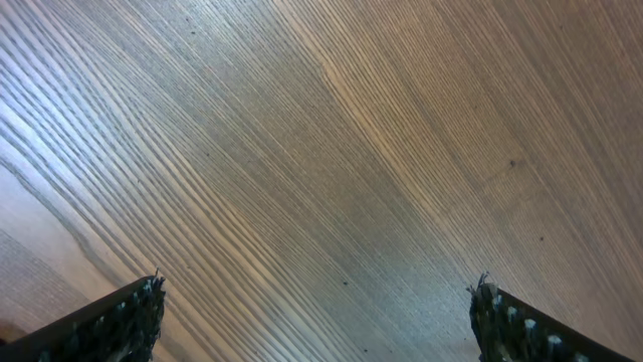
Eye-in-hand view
Can you tell how far pixel (616, 267) is from the camera?
Answer: 31.8 cm
Estimate how far from the lens pixel (89, 190) is.
Answer: 25.6 cm
Between pixel (127, 306) and pixel (167, 317), how far is it?
Answer: 24.9 cm
Say the depth of pixel (521, 267).
Answer: 30.8 cm
Range to pixel (445, 163)?
Answer: 27.5 cm
I'm wondering how far pixel (89, 190) is from pixel (616, 267).
Answer: 48.4 cm
What's the range from the camera to pixel (53, 144)?
Answer: 24.5 cm
